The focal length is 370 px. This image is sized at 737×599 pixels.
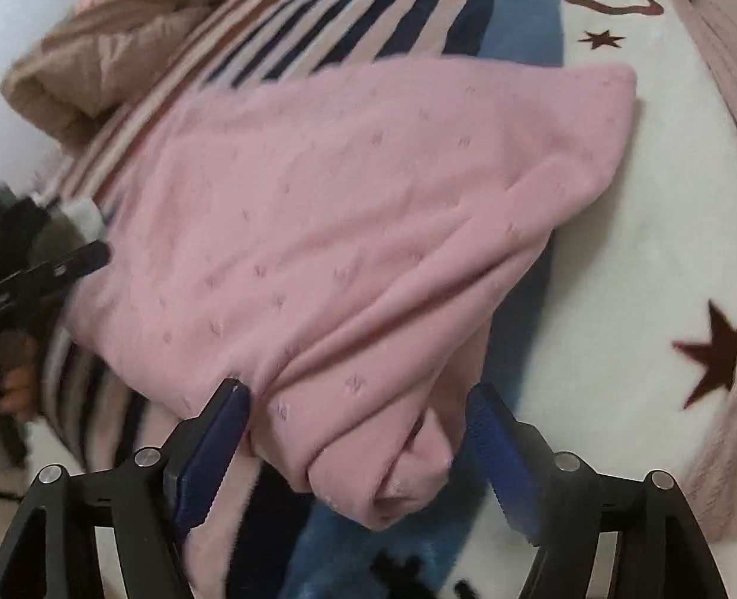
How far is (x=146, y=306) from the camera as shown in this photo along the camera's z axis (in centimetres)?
17.8

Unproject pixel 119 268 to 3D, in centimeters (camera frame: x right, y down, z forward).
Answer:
(-17.1, -2.1, 20.8)

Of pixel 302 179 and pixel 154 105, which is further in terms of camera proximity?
pixel 154 105

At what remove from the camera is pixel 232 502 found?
148mm

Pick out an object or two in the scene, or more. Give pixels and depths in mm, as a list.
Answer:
- quilt (125, 38): 479 mm

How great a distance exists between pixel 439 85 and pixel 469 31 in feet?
0.477

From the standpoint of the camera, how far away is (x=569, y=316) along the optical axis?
0.133 metres

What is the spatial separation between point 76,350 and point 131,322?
0.162m

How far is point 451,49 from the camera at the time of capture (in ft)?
0.771

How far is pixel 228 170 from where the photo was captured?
0.208m

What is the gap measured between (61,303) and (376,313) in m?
0.396

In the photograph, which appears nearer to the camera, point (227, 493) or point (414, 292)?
point (414, 292)

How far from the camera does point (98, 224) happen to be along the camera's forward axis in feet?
1.065

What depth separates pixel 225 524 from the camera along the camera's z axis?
14.4 cm

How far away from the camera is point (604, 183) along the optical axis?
0.421 ft

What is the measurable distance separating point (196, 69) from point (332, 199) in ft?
1.650

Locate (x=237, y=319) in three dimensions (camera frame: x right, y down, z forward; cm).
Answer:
(-5.6, 0.8, 14.8)
